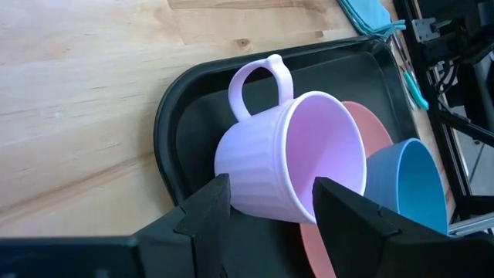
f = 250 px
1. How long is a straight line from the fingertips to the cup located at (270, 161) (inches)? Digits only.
1.2
